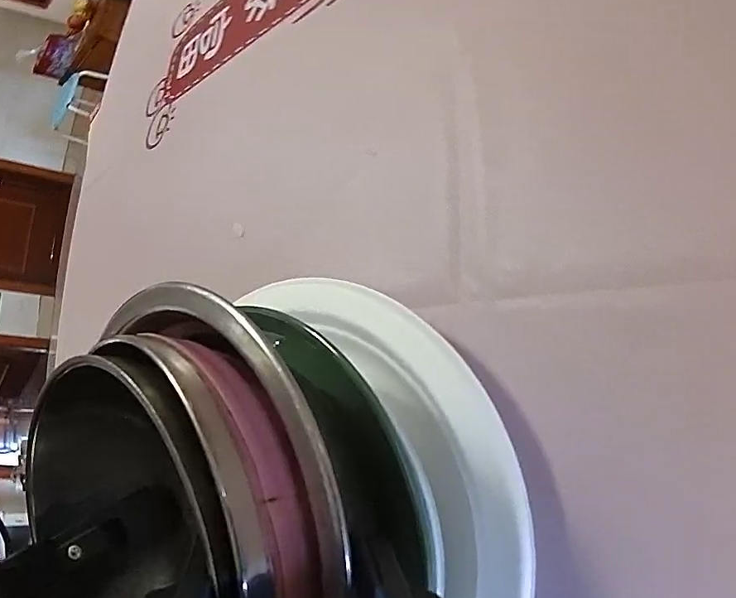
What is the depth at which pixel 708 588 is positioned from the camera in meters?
0.097

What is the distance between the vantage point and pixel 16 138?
279.4cm

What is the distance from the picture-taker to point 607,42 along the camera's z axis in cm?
15.1

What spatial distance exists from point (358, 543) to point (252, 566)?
25 millimetres

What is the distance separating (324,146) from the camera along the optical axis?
23.2cm

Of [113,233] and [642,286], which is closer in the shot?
[642,286]

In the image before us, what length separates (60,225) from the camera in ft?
9.984

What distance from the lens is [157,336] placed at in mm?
121

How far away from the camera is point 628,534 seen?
11.6cm

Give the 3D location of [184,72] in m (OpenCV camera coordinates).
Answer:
(-0.137, -0.191, 0.363)

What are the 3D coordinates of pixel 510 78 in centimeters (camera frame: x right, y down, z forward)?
(5.5, -8.5, 17.5)

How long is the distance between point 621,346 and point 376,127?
135 mm

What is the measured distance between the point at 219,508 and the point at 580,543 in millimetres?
101

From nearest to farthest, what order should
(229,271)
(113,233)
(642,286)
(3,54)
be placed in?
(642,286)
(229,271)
(113,233)
(3,54)

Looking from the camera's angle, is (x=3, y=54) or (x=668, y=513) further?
(x=3, y=54)

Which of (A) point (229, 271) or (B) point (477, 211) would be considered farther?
(A) point (229, 271)

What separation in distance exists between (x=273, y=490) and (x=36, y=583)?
0.085m

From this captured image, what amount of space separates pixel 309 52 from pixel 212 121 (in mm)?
89

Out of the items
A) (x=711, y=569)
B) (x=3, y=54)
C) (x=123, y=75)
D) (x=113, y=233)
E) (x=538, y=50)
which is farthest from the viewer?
(x=3, y=54)

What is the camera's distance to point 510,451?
0.130m

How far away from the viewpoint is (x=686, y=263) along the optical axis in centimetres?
12.5

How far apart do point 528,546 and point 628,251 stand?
8.9 centimetres

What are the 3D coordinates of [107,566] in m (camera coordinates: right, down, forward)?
(-0.081, 0.081, 0.126)
